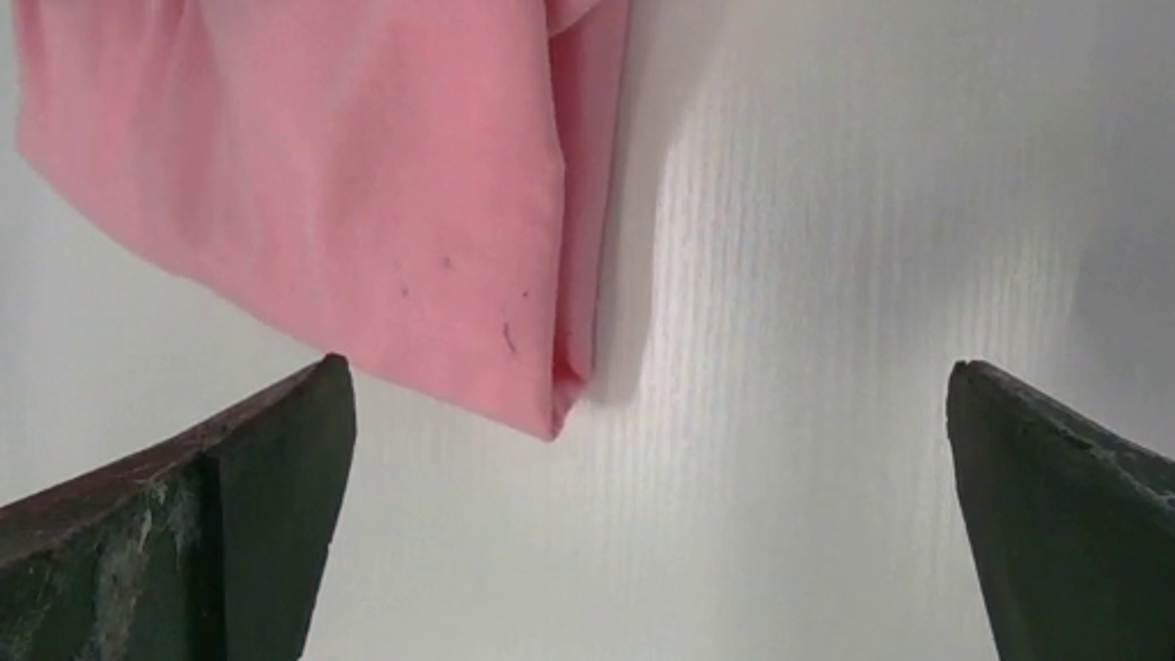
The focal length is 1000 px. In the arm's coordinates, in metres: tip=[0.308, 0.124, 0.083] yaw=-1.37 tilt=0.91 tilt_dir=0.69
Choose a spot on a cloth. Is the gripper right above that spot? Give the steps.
Cloth: at (320, 60)
Going straight down, the gripper lands at: (827, 320)
Offset right in the picture ≈ -0.120 m
Offset up in the picture ≈ 0.057 m
Picture right, in the arm's axes = (cos(yaw), sin(yaw)) = (cos(-1.37), sin(-1.37)) = (0.199, -0.980)
Picture up, in the arm's axes = (-sin(yaw), cos(yaw)) = (0.980, 0.199)
Move = offset right × picture right + offset up × picture up = -0.120 × (0.199, -0.980) + 0.057 × (0.980, 0.199) = (0.032, 0.129) m
New position = tip + move = (0.308, 0.124) + (0.032, 0.129) = (0.340, 0.253) m
Length of the move = √(0.032² + 0.129²) = 0.133 m
Lined up (within 0.02 m)? 0.133 ≥ 0.02, so no
